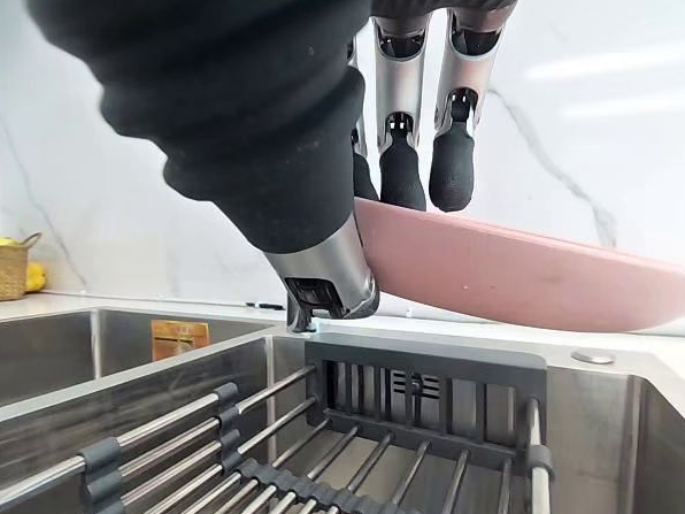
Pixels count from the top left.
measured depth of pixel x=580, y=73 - 404 mm
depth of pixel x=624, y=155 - 380 mm
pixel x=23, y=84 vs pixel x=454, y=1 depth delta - 711 mm
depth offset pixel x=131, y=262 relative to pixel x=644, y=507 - 541 mm
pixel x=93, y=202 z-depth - 718 mm
